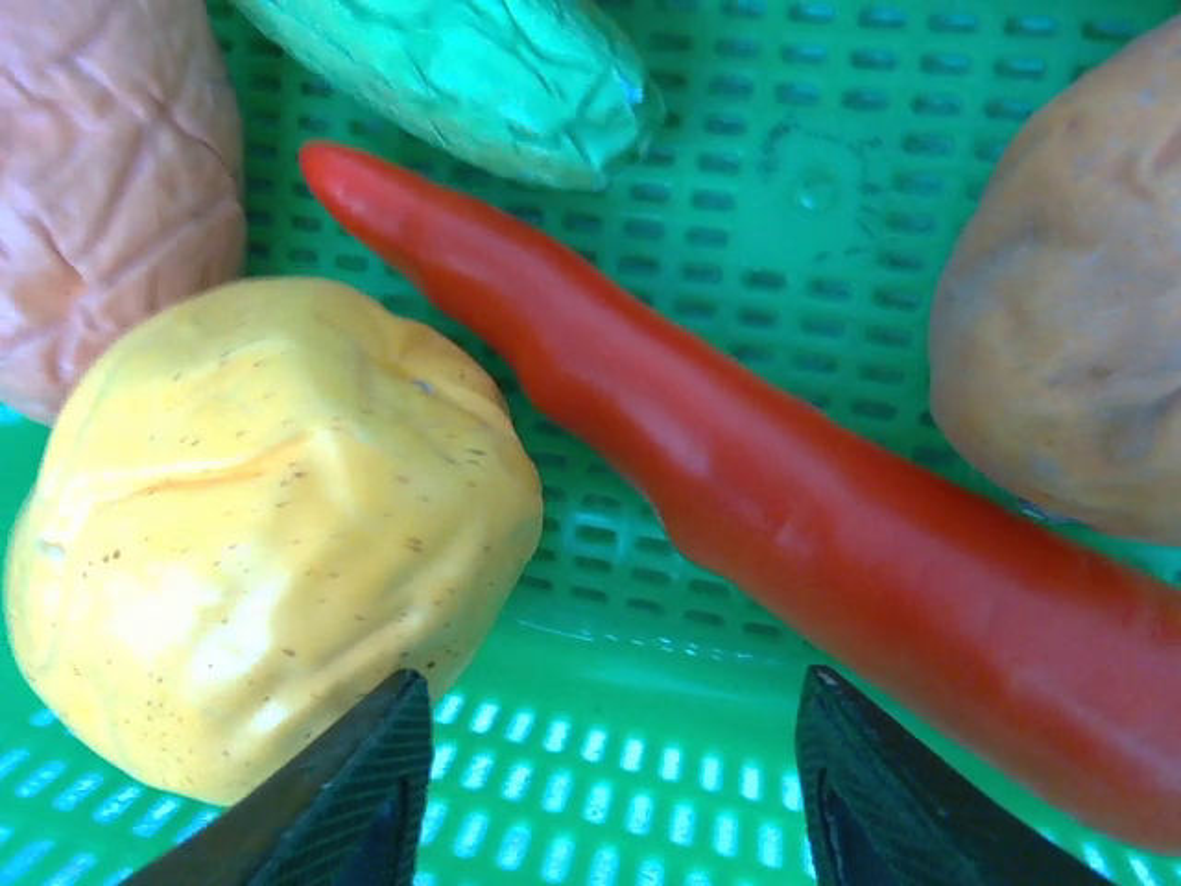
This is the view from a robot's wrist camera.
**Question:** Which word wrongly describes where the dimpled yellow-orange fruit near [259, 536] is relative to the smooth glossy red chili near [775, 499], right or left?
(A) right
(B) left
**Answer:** A

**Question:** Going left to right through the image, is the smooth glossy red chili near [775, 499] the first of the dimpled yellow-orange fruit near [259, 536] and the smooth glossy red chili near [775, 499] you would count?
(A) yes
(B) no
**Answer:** B

